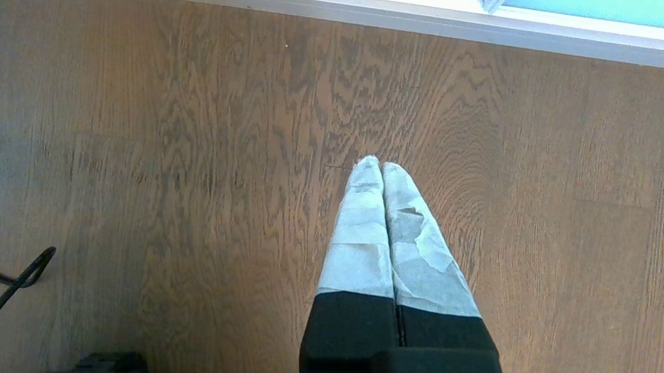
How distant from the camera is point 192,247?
0.580 meters

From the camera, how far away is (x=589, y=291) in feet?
1.868

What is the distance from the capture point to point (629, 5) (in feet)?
1.411

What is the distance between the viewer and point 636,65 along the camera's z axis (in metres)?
0.553

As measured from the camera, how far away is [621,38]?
486 mm

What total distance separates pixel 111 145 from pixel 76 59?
0.141 metres

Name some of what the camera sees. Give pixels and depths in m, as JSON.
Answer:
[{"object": "floor", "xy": [150, 156], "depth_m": 0.577}]

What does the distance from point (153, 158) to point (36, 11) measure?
0.939 feet

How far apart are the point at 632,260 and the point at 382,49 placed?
1.731ft

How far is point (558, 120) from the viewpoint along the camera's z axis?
0.559 metres

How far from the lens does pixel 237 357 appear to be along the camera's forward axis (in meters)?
0.583

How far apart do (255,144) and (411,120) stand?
0.244 m

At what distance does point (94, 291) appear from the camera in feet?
1.922

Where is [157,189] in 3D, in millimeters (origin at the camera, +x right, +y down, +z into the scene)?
(-272, 5, 578)

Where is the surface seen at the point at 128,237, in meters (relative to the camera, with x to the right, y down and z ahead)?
(-0.319, 0.081, 0.582)
